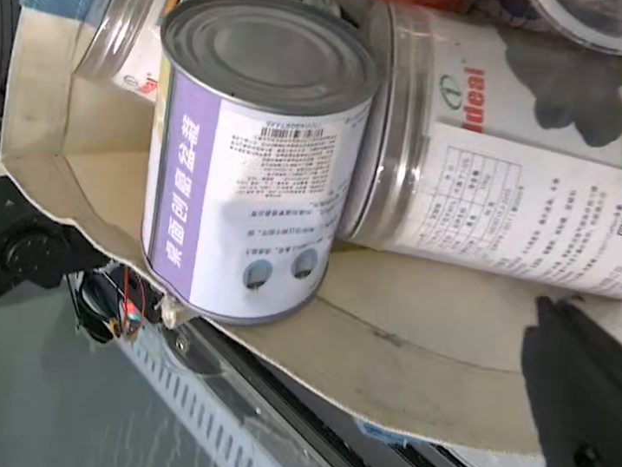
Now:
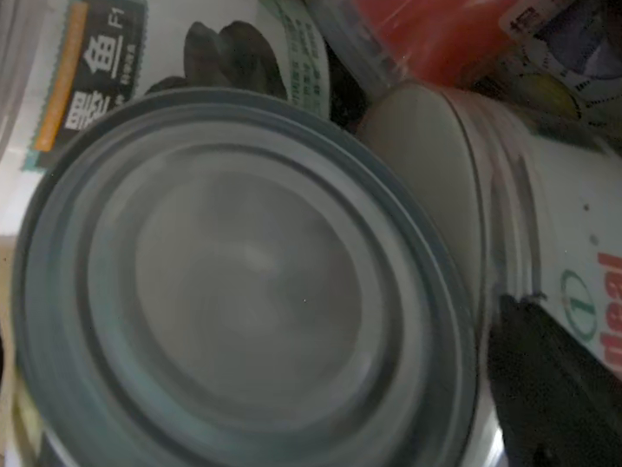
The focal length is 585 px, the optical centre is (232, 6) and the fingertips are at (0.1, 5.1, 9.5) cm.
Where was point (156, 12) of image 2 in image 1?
out of view
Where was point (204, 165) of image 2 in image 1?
[244, 20]
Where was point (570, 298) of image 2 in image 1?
[445, 88]
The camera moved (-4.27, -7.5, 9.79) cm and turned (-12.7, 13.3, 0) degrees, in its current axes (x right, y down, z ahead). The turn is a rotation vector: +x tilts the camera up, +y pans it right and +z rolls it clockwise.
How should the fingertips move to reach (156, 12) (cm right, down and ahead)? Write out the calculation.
In image 1: out of view, so can't triangulate
Estimated depth: about 13.9 cm
Right of the camera = (x - centre x) * depth / focal length = (156 - 232) * 13.9 / 585 = -1.8 cm
Down from the camera = (y - centre y) * depth / focal length = (12 - 6) * 13.9 / 585 = 0.1 cm
From the fingertips = (right, down, depth) - fingertips = (-1.8, 0.1, 13.9) - (0.1, 5.1, 9.5) = (-1.9, -5.0, 4.4) cm
Would closing now pinch that exact spot? no
